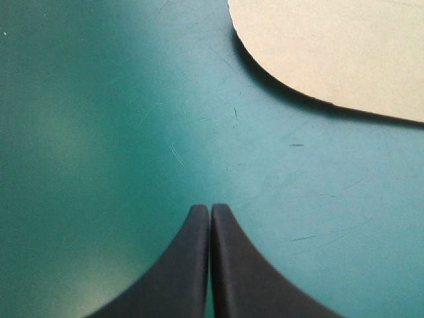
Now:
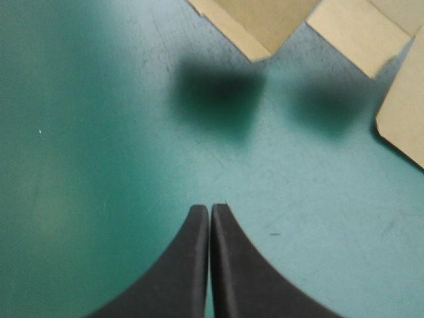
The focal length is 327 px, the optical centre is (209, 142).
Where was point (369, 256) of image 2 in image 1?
[417, 171]
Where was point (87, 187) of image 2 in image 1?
[65, 96]
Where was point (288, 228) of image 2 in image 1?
[314, 139]
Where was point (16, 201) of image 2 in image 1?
out of view
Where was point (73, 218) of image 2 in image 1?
[51, 132]
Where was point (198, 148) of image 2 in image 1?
[200, 45]
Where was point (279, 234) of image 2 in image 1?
[303, 147]
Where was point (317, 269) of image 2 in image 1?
[350, 187]
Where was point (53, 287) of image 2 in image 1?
[32, 210]
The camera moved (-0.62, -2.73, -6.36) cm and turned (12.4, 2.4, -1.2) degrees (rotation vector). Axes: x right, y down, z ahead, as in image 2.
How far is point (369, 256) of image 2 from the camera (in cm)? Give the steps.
Match in image 1: (417, 171)
Lens distortion: small
Corrected for the turn = (417, 171) rotated by (-12.4, -2.4, 1.2) degrees = (406, 248)
Shift in x = 406 - 369 = 37 px
Pixels from centre = 406 - 209 = 197 px
Depth = (focal length * move right - pixels from centre * move ahead) / shift = (327 * (-0.62) - 197 * (-6.36)) / 37 = (-202.74 - (-1252.92)) / 37 = 1050.18 / 37 = 28.4 cm
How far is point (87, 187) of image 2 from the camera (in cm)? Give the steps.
Match in image 1: (65, 96)
Lens distortion: small
Corrected for the turn = (65, 96) rotated by (-12.4, -2.4, 1.2) degrees = (50, 164)
Shift in x = 50 - 87 = -37 px
Pixels from centre = 50 - 209 = -159 px
Depth = (focal length * move right - pixels from centre * move ahead) / shift = (327 * (-0.62) - (-159) * (-6.36)) / (-37) = (-202.74 - 1011.24) / (-37) = -1213.98 / (-37) = 32.8 cm
